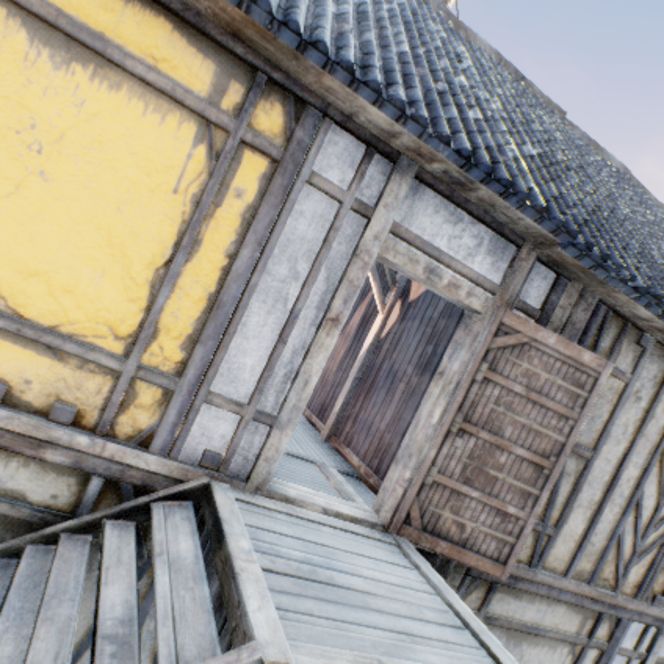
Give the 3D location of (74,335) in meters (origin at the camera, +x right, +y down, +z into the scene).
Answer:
(-1.70, 0.03, 3.32)

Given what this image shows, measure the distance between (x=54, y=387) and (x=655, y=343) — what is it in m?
5.58

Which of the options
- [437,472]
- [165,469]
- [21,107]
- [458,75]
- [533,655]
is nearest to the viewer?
[21,107]

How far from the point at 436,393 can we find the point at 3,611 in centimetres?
345

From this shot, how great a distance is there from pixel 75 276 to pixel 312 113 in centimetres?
194

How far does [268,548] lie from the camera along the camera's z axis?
308 cm

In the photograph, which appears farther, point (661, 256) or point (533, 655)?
point (661, 256)

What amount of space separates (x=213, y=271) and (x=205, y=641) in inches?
90.1

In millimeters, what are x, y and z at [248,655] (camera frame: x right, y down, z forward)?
(-350, 1357, 2029)

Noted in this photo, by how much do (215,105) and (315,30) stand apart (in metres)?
0.81

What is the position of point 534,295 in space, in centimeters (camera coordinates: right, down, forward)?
(185, -33, 458)

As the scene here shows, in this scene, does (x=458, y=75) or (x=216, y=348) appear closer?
(x=216, y=348)

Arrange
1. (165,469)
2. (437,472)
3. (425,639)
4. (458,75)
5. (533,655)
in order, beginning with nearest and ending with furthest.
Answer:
(425,639) < (165,469) < (437,472) < (458,75) < (533,655)

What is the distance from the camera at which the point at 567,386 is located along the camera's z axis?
4.43 meters

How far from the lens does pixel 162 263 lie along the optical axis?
11.3 feet

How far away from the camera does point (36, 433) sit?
3276 millimetres

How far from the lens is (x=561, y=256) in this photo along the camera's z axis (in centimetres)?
408

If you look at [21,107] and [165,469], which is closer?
[21,107]

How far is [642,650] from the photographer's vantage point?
6097 mm

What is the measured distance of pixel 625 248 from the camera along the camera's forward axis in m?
4.50

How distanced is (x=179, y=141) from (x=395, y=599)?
3.31 meters

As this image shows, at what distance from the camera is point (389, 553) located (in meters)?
3.91

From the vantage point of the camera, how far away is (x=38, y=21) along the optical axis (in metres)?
3.01
